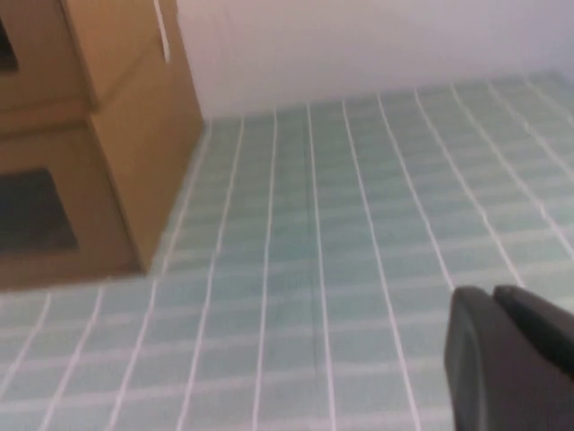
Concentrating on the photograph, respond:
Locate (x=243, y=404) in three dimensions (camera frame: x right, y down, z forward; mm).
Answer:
(-23, 117, 347)

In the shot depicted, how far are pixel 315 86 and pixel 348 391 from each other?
1.660 ft

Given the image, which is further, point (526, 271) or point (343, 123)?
point (343, 123)

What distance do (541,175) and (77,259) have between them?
1.433 ft

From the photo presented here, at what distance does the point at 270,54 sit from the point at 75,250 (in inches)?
15.36

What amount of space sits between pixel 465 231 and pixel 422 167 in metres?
0.13

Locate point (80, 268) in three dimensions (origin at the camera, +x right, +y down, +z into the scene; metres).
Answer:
(-0.178, 0.042, 0.488)

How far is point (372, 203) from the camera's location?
1.734 feet

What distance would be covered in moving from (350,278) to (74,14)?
0.28 metres

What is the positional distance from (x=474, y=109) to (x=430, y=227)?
269mm

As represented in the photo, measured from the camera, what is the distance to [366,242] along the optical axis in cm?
47.4

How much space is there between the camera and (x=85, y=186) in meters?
0.44

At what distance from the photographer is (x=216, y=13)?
69.7 cm

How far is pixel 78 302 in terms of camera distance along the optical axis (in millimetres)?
470

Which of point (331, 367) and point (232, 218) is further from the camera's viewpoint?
point (232, 218)

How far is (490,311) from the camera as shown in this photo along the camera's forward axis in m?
0.10

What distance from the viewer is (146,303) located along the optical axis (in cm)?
45.2

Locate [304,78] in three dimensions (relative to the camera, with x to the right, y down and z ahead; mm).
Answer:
(34, -197, 747)

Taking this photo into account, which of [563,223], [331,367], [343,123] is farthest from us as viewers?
[343,123]

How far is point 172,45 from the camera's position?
0.66 m

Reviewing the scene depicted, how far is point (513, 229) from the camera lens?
0.46m

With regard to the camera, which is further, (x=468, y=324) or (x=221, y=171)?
(x=221, y=171)

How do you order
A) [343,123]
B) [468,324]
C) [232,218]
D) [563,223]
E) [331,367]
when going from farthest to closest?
[343,123] > [232,218] > [563,223] > [331,367] > [468,324]
